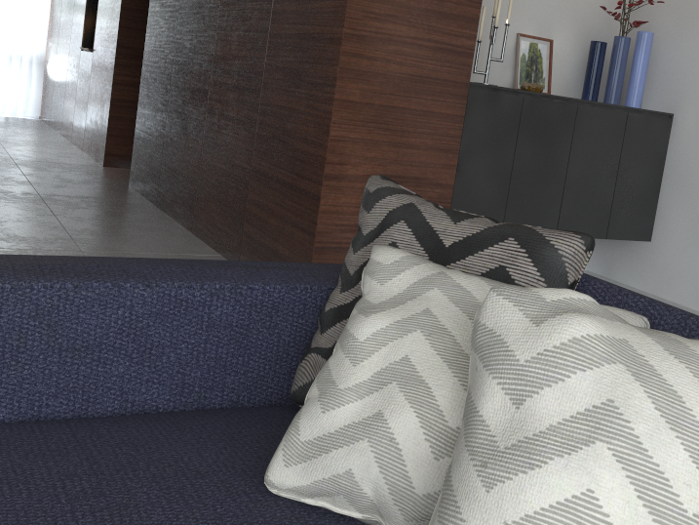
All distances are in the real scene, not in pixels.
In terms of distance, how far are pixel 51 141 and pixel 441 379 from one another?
270 inches

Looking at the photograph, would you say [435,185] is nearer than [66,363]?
No

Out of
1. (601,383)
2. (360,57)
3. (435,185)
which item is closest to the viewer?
(601,383)

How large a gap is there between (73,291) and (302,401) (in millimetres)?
396

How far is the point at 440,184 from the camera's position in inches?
127

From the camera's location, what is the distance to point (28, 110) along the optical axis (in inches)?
359

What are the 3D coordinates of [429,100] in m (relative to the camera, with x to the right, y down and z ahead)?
(0.29, -0.59, 3.12)

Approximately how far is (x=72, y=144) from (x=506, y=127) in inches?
196

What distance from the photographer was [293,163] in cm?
324

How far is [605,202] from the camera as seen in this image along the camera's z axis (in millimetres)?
3684

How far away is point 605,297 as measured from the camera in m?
1.25

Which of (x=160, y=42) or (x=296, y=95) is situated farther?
(x=160, y=42)

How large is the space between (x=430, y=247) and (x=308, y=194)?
180cm

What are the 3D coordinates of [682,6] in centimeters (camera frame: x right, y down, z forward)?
(149, -114, 373)

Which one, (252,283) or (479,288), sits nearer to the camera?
(479,288)

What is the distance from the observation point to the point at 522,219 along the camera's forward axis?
3499mm

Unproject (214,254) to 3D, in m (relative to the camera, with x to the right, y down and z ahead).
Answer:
(-0.61, -0.04, 3.92)

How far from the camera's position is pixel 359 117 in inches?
119

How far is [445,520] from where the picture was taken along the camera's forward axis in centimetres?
88

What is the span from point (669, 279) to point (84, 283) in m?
3.10

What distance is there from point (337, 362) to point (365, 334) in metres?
0.05

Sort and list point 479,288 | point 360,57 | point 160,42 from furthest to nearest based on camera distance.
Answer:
point 160,42
point 360,57
point 479,288

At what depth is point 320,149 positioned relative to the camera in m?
3.04
